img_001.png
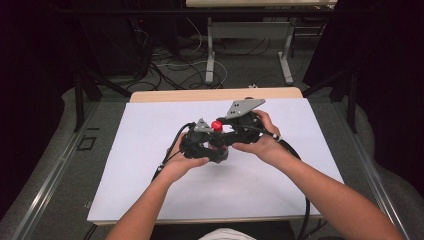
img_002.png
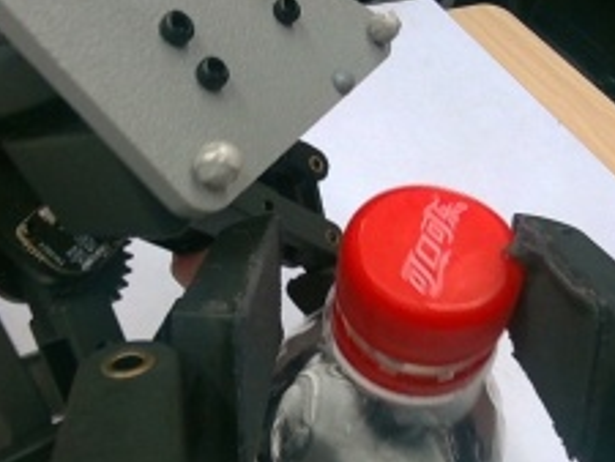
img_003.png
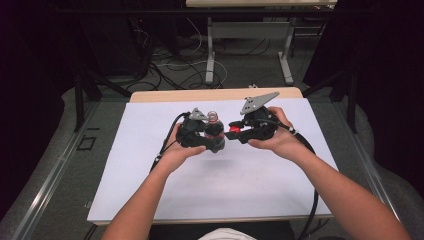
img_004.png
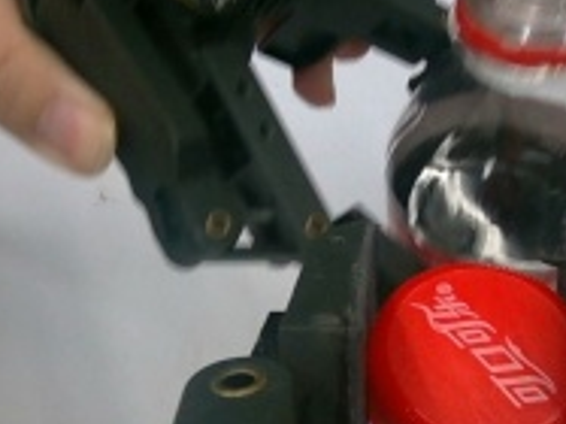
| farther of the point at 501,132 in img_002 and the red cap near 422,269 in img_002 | The point at 501,132 in img_002 |
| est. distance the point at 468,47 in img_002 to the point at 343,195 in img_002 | 21.9 centimeters |
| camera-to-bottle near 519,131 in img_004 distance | 13.5 centimeters |
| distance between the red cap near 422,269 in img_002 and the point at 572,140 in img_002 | 39.9 centimeters |
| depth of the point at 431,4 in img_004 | 18.2 centimeters |
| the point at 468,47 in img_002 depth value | 51.3 centimeters |
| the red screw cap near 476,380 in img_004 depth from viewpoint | 8.1 centimeters |
